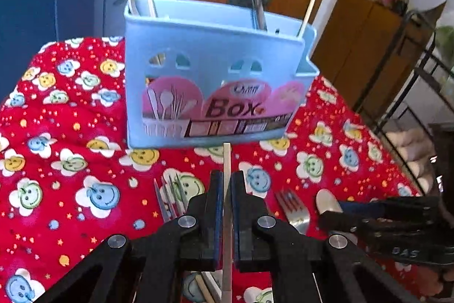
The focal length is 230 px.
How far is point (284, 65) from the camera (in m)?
0.194
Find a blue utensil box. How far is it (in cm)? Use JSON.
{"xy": [208, 80], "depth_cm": 17.8}
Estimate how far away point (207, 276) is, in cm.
14.2
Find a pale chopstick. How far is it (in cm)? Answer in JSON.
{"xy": [304, 23], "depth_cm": 23.4}
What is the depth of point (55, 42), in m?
0.323
